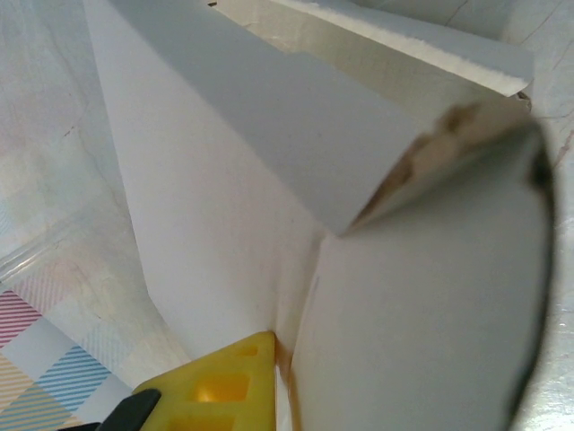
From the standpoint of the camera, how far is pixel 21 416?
0.571m

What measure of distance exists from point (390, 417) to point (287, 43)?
11.3 centimetres

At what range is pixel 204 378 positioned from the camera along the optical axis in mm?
70

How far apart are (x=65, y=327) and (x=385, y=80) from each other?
64.5cm

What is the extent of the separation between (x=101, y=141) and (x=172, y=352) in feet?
0.812

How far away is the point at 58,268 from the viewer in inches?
15.97

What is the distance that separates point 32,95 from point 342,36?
20.8 cm

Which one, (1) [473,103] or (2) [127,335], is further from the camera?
(2) [127,335]

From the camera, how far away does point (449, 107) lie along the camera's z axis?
0.324 feet

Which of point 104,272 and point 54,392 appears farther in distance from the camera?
point 54,392

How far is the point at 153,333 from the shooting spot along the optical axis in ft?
1.201

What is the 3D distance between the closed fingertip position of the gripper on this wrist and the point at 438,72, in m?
0.085

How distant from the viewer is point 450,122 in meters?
0.101

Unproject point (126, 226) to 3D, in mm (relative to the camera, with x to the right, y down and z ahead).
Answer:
(-116, 7, 259)

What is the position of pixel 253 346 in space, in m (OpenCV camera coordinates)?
(-0.007, 0.030, 0.081)

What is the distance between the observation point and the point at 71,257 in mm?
359

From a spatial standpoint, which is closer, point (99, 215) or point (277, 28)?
point (277, 28)

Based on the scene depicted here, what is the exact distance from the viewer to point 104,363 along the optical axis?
1.904ft

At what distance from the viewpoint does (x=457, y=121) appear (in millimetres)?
101

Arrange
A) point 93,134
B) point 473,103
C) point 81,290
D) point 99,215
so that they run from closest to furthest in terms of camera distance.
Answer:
point 473,103, point 93,134, point 99,215, point 81,290

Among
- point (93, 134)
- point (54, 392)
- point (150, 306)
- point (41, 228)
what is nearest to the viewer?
point (93, 134)

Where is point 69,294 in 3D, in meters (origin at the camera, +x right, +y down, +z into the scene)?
(-0.272, 0.098, 0.445)

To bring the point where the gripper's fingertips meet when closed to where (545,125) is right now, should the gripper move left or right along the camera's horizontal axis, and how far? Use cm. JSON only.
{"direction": "right", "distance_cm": 7.2}

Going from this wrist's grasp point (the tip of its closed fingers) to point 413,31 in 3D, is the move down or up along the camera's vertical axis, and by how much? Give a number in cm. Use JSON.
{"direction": "up", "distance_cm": 8.4}

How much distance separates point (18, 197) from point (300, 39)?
0.343 metres

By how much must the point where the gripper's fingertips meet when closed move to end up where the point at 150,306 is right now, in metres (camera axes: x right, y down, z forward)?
(-0.125, 0.048, 0.234)
